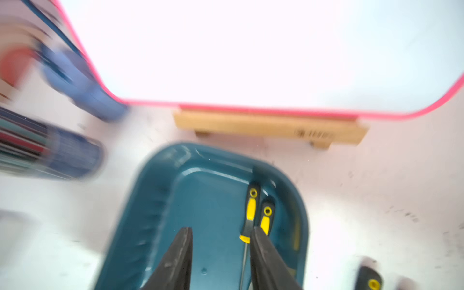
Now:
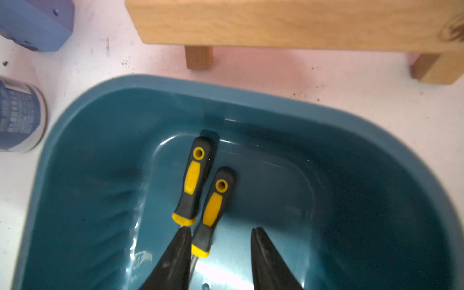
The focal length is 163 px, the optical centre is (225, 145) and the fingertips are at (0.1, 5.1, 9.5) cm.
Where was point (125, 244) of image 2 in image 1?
[153, 236]
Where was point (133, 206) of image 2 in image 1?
[161, 212]
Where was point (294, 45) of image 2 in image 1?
[244, 133]
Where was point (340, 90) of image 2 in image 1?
[277, 149]
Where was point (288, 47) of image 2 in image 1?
[242, 134]
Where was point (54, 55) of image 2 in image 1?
[114, 123]
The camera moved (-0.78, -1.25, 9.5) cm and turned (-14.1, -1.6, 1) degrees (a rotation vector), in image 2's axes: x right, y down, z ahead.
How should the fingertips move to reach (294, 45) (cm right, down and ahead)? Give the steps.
Match in image 1: (244, 133)
Lens distortion: small
Without the rotation = (244, 133) rotated by (14.1, 1.6, -1) degrees = (249, 91)
Shift in y = 91 - 45 = 46 px
Pixels from centre = 91 - 145 = -54 px
Depth = (focal length * move down - pixels from centre * move ahead) / shift = (163 * (-1.25) - (-54) * 9.5) / 46 = (-203.75 - (-513)) / 46 = 309.25 / 46 = 6.7 cm
Right of the camera ~ 2.8 cm
Down from the camera ~ -3.8 cm
Offset = (right, down, depth) - fingertips = (2.8, -3.8, 6.7) - (0.1, 5.1, 9.5) = (2.7, -8.9, -2.8) cm
Would closing now pinch that exact spot? no
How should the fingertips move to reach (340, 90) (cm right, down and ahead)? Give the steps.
Match in image 1: (277, 149)
Lens distortion: small
Without the rotation = (277, 149) rotated by (14.1, 1.6, -1) degrees = (283, 107)
Shift in x = 283 - 340 = -57 px
Pixels from centre = 283 - 225 = 58 px
Depth = (focal length * move right - pixels from centre * move ahead) / shift = (163 * (-0.78) - 58 * 9.5) / (-57) = (-127.14 - 551) / (-57) = -678.14 / (-57) = 11.9 cm
Right of the camera ~ 8.5 cm
Down from the camera ~ -3.7 cm
Offset = (right, down, depth) - fingertips = (8.5, -3.7, 11.9) - (0.1, 5.1, 9.5) = (8.4, -8.8, 2.4) cm
Would closing now pinch that exact spot? no
